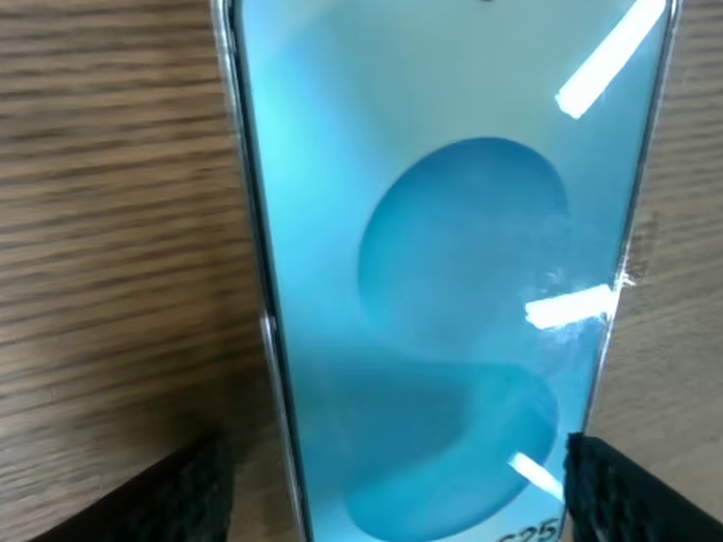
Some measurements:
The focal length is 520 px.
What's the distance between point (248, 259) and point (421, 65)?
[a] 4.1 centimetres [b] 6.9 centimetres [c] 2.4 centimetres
a
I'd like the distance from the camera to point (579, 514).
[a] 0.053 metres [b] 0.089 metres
b
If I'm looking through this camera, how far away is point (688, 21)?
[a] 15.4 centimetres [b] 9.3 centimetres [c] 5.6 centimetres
b
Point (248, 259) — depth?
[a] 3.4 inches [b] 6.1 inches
a
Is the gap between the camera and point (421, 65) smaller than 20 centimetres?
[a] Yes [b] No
a
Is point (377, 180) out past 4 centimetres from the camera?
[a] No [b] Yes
b
